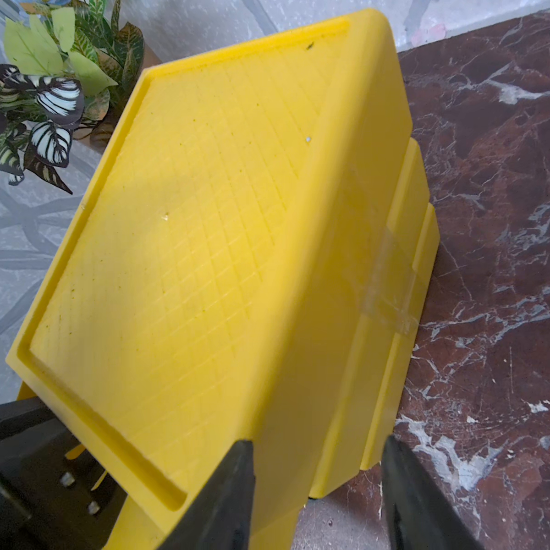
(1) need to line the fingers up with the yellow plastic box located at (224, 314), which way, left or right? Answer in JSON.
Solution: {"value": "left"}
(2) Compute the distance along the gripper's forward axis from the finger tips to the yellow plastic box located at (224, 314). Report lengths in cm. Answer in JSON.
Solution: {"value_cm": 4}
